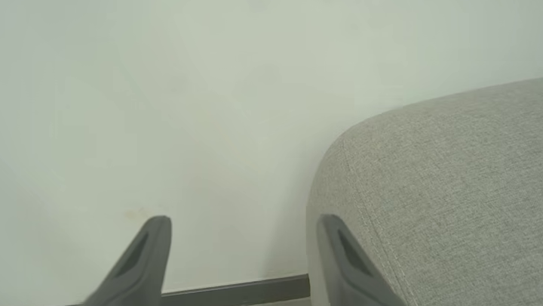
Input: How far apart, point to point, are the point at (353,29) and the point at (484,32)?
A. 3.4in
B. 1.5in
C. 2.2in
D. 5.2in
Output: D
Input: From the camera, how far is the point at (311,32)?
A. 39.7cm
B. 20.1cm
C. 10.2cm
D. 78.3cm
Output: A
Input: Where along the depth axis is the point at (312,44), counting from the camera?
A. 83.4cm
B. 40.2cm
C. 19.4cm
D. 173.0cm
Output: B
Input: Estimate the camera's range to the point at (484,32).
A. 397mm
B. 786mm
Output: A
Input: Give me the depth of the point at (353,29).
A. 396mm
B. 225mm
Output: A
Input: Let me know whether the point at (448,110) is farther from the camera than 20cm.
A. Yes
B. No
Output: A
